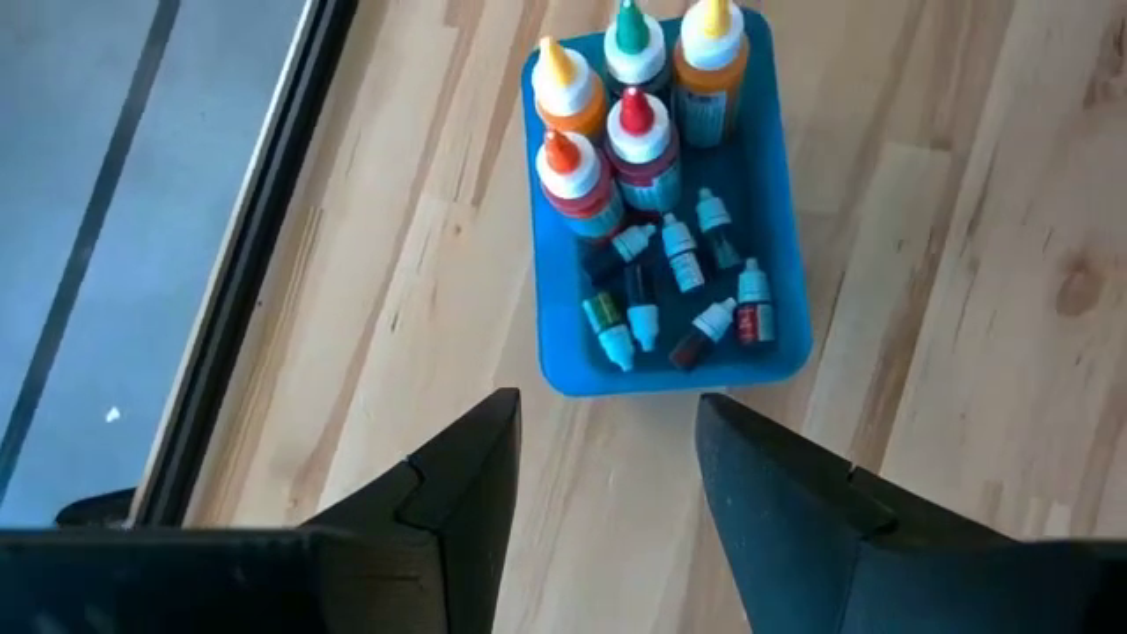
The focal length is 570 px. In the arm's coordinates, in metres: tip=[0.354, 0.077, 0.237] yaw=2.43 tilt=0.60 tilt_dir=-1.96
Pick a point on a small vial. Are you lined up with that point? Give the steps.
Small vial: pixel (678, 240)
Where the gripper would land, going straight down: (674, 439)
Error right in the image ≈ 0.009 m
Error up in the image ≈ 0.111 m
Image right, in the arm's axes = (cos(yaw), sin(yaw)) = (cos(2.43), sin(2.43)) = (-0.757, 0.653)
Image up, in the arm's axes = (-sin(yaw), cos(yaw)) = (-0.653, -0.757)
Move = error right × image right + error up × image up = 0.009 × (-0.757, 0.653) + 0.111 × (-0.653, -0.757) = (-0.079, -0.078) m
Target = tip + move = (0.354, 0.077) + (-0.079, -0.078) = (0.275, -0.001) m
Length of the move = √((-0.079)² + (-0.078)²) = 0.111 m
Lined up (within 0.02 m)? 0.111 ≥ 0.02, so no
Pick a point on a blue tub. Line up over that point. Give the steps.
Blue tub: pixel (742, 169)
Where the gripper would land, going straight down: (674, 439)
Error right in the image ≈ 0.047 m
Error up in the image ≈ 0.151 m
Image right, in the arm's axes = (cos(yaw), sin(yaw)) = (cos(2.43), sin(2.43)) = (-0.757, 0.653)
Image up, in the arm's axes = (-sin(yaw), cos(yaw)) = (-0.653, -0.757)
Move = error right × image right + error up × image up = 0.047 × (-0.757, 0.653) + 0.151 × (-0.653, -0.757) = (-0.134, -0.084) m
Target = tip + move = (0.354, 0.077) + (-0.134, -0.084) = (0.220, -0.007) m
Length of the move = √((-0.134)² + (-0.084)²) = 0.158 m
Lined up to begin with (within 0.02 m)? 0.158 ≥ 0.02, so no
